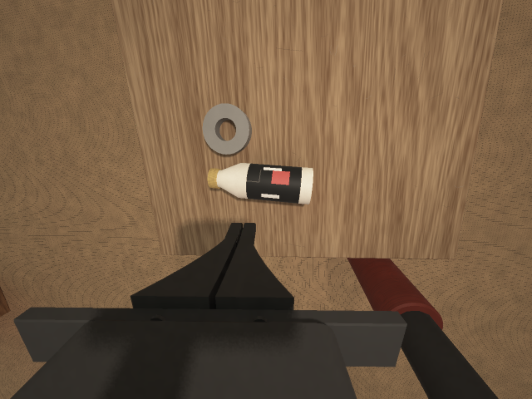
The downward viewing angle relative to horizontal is 74 deg.
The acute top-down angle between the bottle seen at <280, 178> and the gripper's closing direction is 3 deg.
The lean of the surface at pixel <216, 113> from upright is 90 deg.
